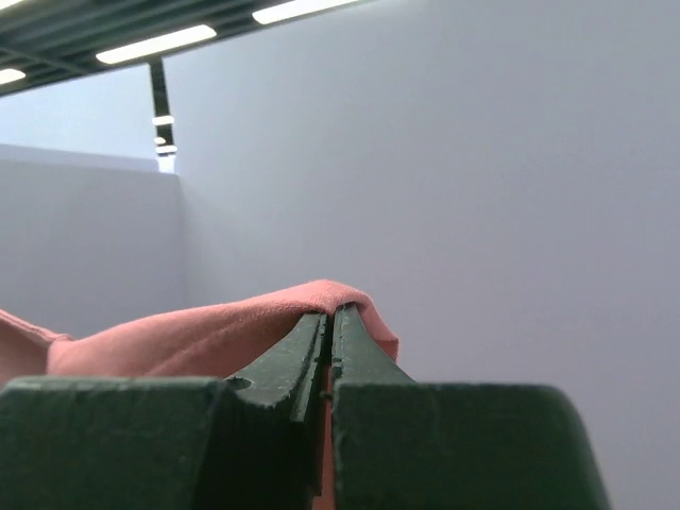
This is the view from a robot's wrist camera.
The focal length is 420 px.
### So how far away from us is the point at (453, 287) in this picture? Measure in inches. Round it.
32 inches

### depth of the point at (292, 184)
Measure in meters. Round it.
0.95 meters

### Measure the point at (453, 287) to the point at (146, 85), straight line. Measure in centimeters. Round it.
89 centimeters

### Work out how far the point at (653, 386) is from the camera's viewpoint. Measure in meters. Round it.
0.71 meters

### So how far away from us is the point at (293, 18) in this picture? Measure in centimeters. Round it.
90 centimeters

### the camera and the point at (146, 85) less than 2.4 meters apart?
Yep

